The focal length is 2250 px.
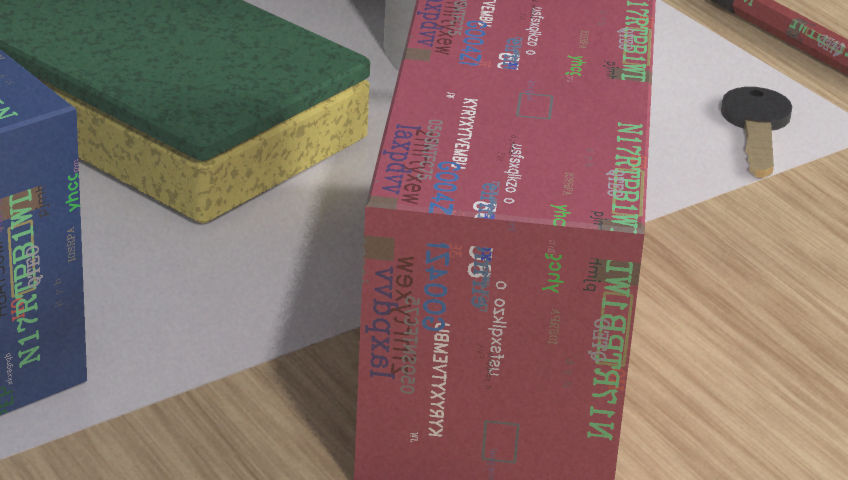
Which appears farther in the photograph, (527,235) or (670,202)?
(670,202)

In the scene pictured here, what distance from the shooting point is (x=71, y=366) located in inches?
21.03

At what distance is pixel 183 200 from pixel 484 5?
0.104 meters

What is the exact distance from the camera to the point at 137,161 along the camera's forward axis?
60.6cm

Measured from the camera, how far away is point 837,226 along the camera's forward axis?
61.8 cm

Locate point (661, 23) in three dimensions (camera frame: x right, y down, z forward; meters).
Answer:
(0.075, -0.069, 0.714)

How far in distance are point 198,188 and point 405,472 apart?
121 millimetres

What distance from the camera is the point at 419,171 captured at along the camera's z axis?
48.3 centimetres

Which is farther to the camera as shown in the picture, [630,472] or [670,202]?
[670,202]

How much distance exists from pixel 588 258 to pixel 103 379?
0.135 metres

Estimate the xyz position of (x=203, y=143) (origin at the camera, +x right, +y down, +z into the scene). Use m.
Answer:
(-0.058, -0.025, 0.587)

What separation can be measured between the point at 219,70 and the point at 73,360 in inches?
4.61

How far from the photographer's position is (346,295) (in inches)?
22.71

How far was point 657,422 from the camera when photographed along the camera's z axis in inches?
21.22

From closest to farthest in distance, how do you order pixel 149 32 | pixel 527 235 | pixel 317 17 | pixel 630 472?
pixel 527 235, pixel 630 472, pixel 149 32, pixel 317 17

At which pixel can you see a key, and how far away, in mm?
[757,122], 657 mm

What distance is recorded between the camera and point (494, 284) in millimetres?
479

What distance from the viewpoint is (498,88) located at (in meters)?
0.516
